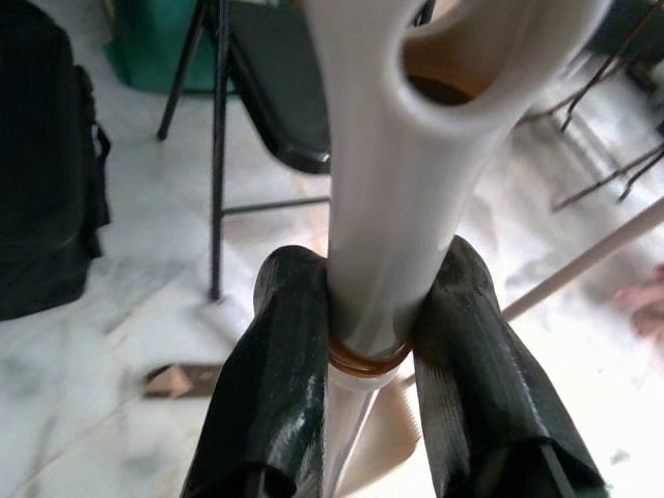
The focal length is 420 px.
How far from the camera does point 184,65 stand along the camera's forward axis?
0.751m

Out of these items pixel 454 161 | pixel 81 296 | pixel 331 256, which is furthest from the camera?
pixel 81 296

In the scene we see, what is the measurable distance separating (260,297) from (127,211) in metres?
0.889

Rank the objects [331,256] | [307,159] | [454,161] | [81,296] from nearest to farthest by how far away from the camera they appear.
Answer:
[454,161] → [331,256] → [307,159] → [81,296]

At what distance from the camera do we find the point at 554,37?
6.7cm

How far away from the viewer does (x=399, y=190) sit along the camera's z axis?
0.064 m

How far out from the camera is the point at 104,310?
2.551 ft

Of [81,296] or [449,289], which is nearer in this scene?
[449,289]

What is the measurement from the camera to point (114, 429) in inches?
27.29

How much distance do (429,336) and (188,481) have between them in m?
0.043

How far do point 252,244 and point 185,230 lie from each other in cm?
14.5

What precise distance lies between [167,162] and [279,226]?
0.945ft

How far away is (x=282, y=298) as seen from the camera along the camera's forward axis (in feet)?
0.230

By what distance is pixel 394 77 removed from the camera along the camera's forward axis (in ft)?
0.216

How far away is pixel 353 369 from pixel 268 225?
0.917 metres

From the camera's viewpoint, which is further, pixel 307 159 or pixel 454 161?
pixel 307 159

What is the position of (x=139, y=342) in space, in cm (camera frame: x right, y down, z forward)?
(-35.1, 17.4, 77.0)

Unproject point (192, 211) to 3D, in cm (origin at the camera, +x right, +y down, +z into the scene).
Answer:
(-30.5, -7.9, 92.3)

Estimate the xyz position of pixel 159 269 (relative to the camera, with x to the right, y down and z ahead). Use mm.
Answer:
(-343, 43, 839)

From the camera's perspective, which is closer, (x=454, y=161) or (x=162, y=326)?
(x=454, y=161)

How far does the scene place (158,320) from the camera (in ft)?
2.618

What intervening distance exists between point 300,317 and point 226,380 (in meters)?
0.014

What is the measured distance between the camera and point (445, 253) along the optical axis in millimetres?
78
